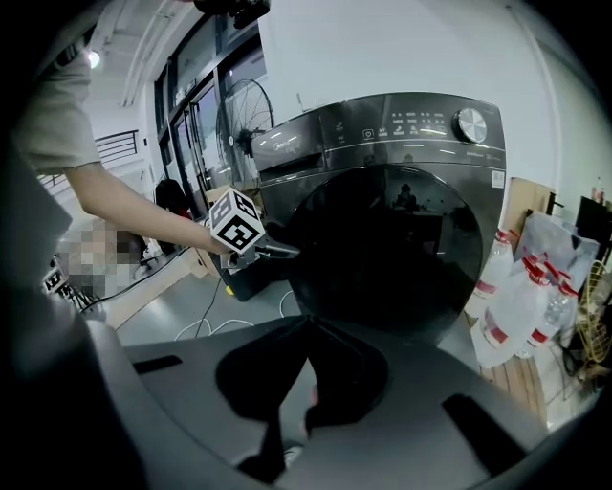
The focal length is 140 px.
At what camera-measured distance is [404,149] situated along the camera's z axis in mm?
200

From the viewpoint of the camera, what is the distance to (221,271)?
916mm

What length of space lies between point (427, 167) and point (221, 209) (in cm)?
36.4

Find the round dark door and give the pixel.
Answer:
[382, 249]

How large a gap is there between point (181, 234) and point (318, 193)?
10.88 inches

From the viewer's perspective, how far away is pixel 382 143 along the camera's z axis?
8.29 inches

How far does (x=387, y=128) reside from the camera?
7.68 inches

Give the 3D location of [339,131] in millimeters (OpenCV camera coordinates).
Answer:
(59, -214, 230)

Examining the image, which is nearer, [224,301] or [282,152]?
[282,152]

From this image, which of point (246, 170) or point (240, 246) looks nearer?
point (240, 246)

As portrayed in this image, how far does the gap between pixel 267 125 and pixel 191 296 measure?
72.99 inches

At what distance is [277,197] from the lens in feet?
1.202

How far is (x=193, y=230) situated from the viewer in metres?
0.225

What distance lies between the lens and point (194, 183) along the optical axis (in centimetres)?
213.7

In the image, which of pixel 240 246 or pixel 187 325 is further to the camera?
pixel 187 325

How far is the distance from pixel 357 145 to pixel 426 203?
0.165 m

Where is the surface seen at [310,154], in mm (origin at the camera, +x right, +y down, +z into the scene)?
(3, -189, 276)

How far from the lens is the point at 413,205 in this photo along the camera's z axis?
0.734ft
